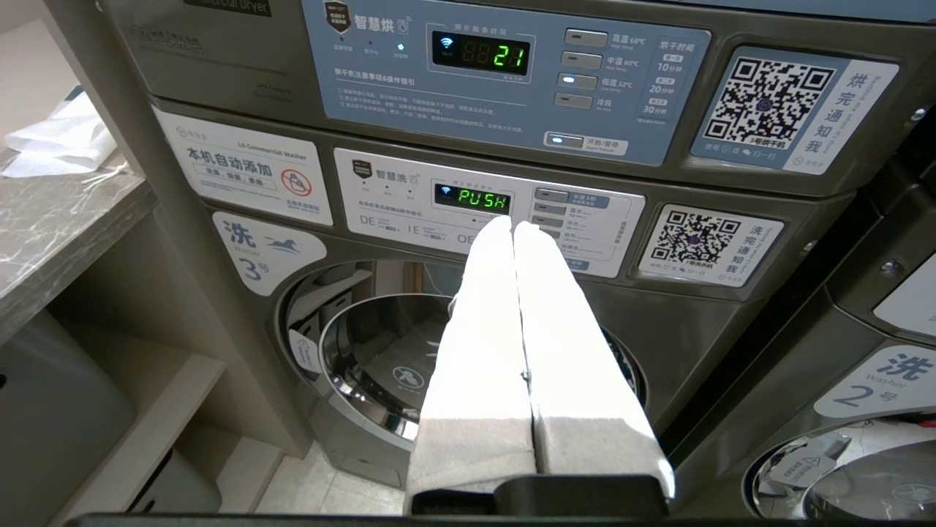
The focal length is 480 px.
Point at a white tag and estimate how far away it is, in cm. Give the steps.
Location: (710, 244)
Edges: (652, 236), (764, 255)
Size in the image = √((764 − 652)² + (255 − 236)²) = 114 px
True size ≈ 10.1 cm
Distance = focal length × true size ÷ size in the image = 480 × 10.1 ÷ 114 = 42.5 cm
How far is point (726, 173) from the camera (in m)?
0.38
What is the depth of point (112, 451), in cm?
77.6
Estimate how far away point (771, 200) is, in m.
0.39
